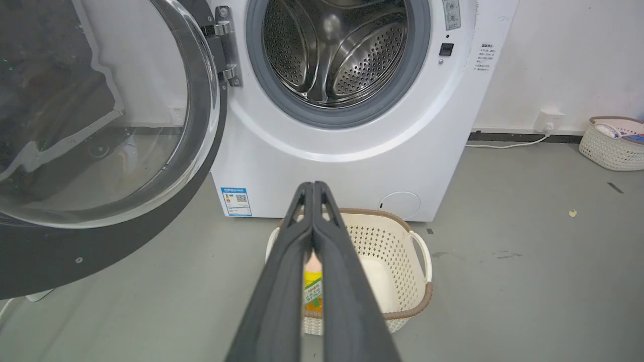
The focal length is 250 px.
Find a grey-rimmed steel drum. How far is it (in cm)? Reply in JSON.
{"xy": [334, 50], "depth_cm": 79.2}
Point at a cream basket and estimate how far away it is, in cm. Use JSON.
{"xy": [418, 241], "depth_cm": 48.5}
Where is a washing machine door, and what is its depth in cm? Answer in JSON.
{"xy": [75, 256], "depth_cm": 29.2}
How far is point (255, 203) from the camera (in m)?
0.682
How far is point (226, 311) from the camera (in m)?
0.538
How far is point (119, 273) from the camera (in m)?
0.610
